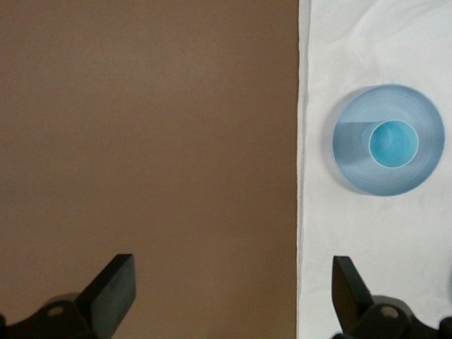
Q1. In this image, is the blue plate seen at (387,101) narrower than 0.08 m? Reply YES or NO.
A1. NO.

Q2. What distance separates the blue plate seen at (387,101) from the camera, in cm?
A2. 59.0 cm.

